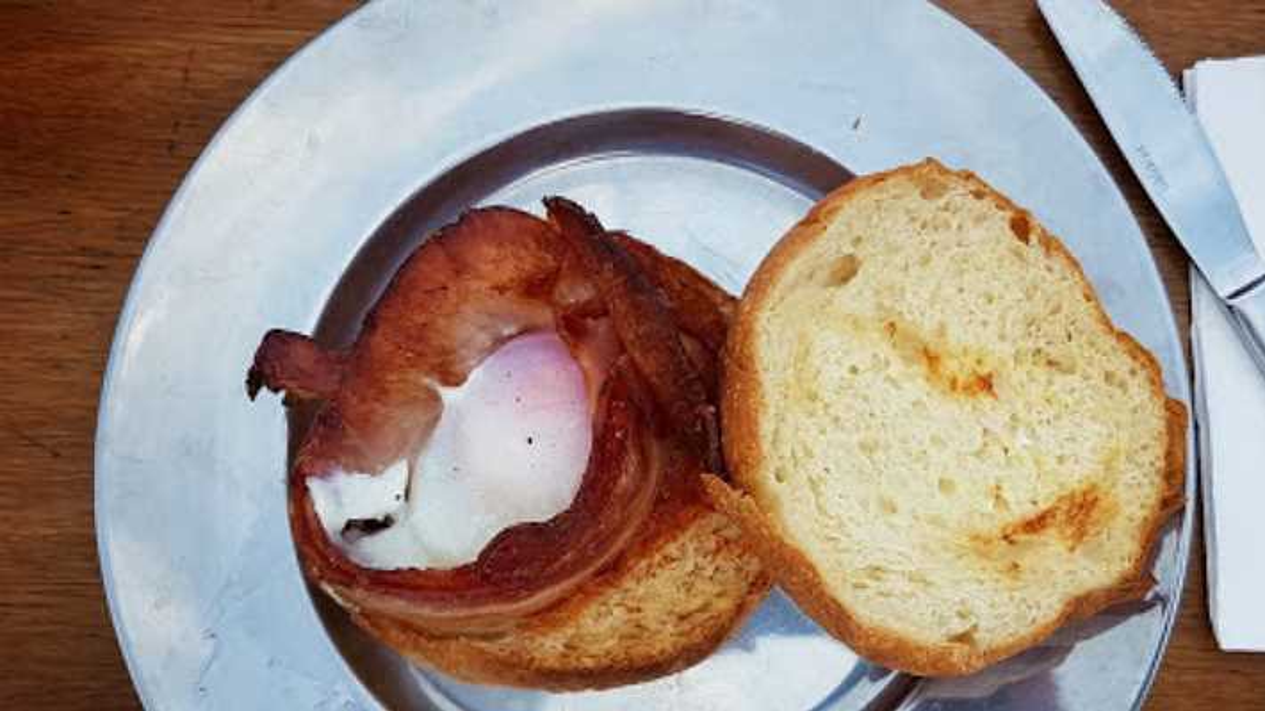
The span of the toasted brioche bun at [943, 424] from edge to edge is 11.6 centimetres.
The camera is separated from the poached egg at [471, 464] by 50.7 centimetres.
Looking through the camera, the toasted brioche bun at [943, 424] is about 50.6 centimetres away.
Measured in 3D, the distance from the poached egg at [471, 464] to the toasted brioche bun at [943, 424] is 11.2 centimetres.
